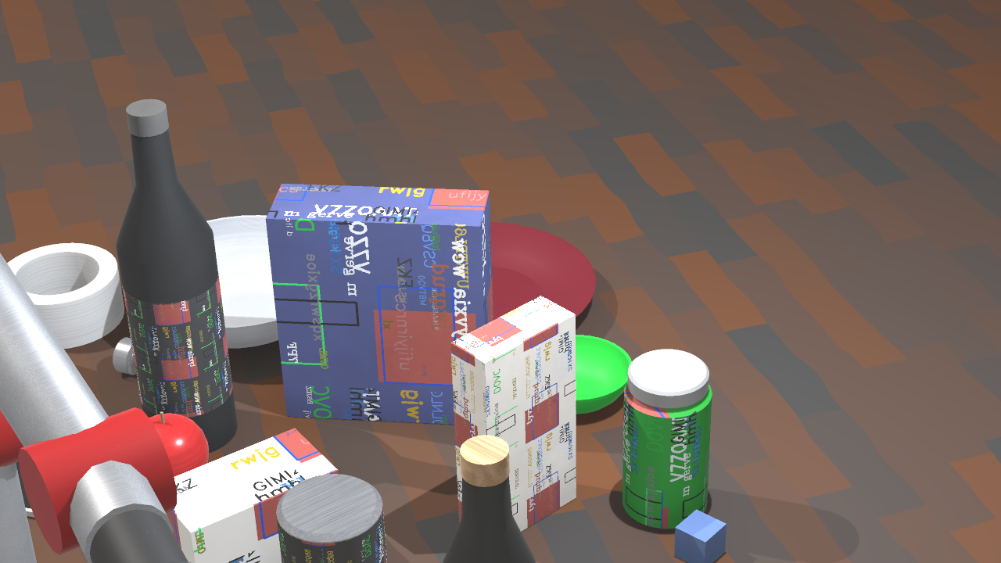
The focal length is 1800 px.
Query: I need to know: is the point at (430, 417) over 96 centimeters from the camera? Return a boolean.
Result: True
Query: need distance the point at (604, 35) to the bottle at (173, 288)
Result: 92 centimeters.
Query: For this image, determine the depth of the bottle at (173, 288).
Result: 139 centimeters.
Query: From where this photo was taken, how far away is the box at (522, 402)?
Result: 133 centimeters.
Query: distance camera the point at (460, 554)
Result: 112 centimeters.
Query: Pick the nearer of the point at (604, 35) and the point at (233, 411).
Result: The point at (233, 411).
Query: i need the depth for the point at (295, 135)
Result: 197 centimeters.
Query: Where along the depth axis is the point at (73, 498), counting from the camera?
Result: 102 centimeters.
